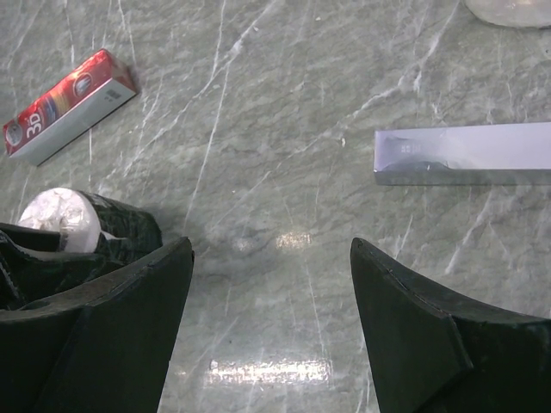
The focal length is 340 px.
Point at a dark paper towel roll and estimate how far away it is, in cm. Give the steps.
Location: (98, 224)
Endpoints: (86, 252), (97, 195)
Span in pixels = √((97 - 86)² + (252 - 195)²) = 58 px
Physical span ≈ 5.4 cm
Depth = focal length × physical span / span in pixels = 340 × 5.4 / 58 = 31.7 cm
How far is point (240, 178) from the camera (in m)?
0.375
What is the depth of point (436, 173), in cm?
27.7
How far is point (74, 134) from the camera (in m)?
0.464
